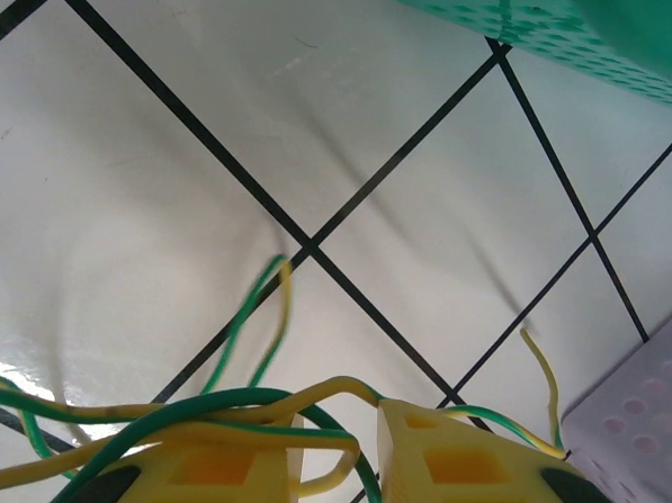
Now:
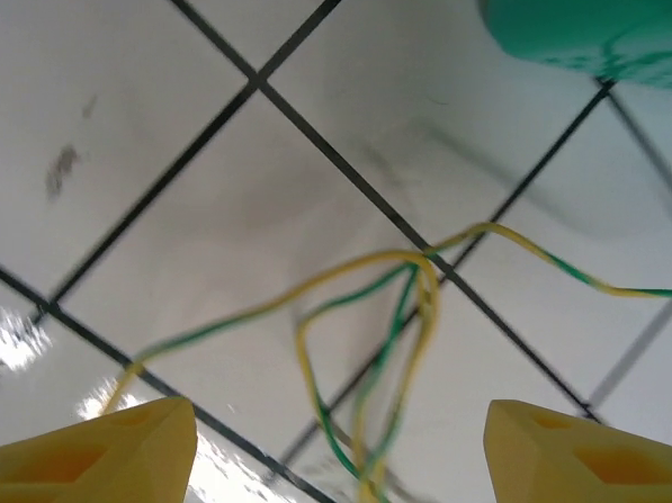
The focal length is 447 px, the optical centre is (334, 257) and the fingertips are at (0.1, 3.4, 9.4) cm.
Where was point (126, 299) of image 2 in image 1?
out of view
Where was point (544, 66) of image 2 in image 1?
[431, 16]
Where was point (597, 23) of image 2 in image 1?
out of view
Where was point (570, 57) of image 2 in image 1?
[452, 8]
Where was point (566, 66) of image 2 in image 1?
[455, 19]
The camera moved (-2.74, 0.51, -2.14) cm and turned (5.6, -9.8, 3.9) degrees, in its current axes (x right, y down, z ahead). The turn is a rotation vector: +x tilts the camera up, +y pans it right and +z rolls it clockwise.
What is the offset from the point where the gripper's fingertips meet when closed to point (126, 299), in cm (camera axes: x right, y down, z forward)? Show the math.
In image 1: out of view, so can't triangulate
Estimated depth ≈ 14.7 cm
Right of the camera = (x − centre x) × depth ÷ focal length = (126 − 334) × 14.7 ÷ 447 = -6.8 cm
Down from the camera = (y − centre y) × depth ÷ focal length = (299 − 257) × 14.7 ÷ 447 = 1.4 cm
From the fingertips = (right, down, depth) − fingertips = (-6.8, 1.4, 14.7) − (0.1, 3.4, 9.4) = (-6.9, -2.0, 5.3) cm
Is that point where the fingertips would close? no
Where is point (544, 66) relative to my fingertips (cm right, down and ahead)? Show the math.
In image 1: (431, 16)
Lens distortion: small
With the camera's turn undone = (431, 16) rotated by (-5.6, 9.8, -3.9) degrees = (492, 51)
Parallax in x = 492 − 544 = -52 px
Pixels from centre = 492 − 334 = 158 px
Depth = (focal length × move right − pixels from centre × move ahead) ÷ parallax = (447 × (-2.74) − 158 × (-2.14)) ÷ (-52) = (-1224.78 − (-338.12)) ÷ (-52) = -886.66 ÷ (-52) = 17.1 cm
Right of the camera ≈ 8.1 cm
Down from the camera ≈ -7.4 cm
From the fingertips = (right, down, depth) − fingertips = (8.1, -7.4, 17.1) − (0.1, 3.4, 9.4) = (8.0, -10.8, 7.7) cm
Is that point where the fingertips would close? no
